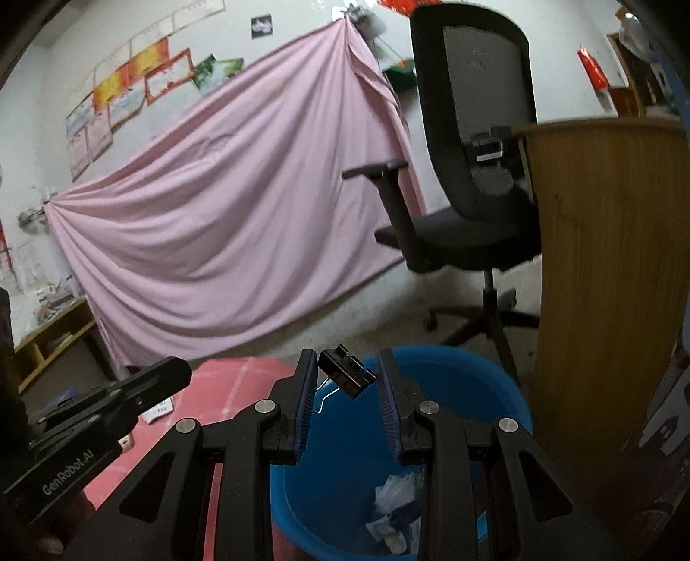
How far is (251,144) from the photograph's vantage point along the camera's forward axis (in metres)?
0.863

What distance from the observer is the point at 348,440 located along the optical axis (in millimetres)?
320

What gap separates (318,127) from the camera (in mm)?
888

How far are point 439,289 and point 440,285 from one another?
1.8cm

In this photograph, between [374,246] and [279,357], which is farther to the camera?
[279,357]

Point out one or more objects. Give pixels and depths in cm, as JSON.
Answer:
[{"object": "black binder clip", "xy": [347, 378], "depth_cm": 10.4}, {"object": "blue bin", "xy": [453, 367], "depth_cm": 27.1}]

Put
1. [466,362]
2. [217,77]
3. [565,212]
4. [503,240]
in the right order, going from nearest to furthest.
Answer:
[466,362] → [565,212] → [503,240] → [217,77]

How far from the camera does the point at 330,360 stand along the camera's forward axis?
10.8 centimetres

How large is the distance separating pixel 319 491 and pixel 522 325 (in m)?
0.729

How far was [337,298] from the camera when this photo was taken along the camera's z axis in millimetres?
1150

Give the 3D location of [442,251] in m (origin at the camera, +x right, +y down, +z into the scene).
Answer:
(0.209, -0.077, 0.525)

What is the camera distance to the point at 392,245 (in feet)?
2.343

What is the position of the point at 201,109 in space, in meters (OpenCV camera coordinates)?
(-0.575, -0.724, 0.779)

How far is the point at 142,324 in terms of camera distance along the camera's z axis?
991 millimetres

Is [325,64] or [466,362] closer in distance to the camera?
[466,362]

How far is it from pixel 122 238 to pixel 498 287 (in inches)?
70.35

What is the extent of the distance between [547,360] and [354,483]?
19.71 inches

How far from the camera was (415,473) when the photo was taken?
360mm
